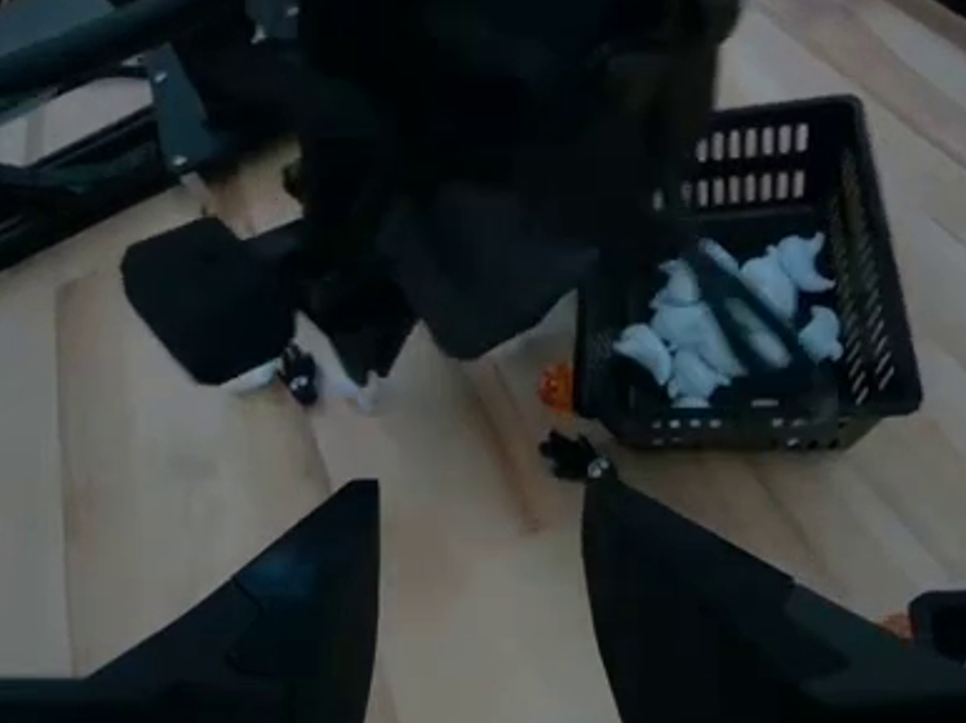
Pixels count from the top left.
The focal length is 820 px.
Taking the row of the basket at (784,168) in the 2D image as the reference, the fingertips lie below it.
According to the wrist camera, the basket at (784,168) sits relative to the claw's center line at 11 mm up.
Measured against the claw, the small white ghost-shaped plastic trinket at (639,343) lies right.
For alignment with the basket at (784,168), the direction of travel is right.
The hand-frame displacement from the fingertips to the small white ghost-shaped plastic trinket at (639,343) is 91 mm right, 58 mm down and 238 mm forward.
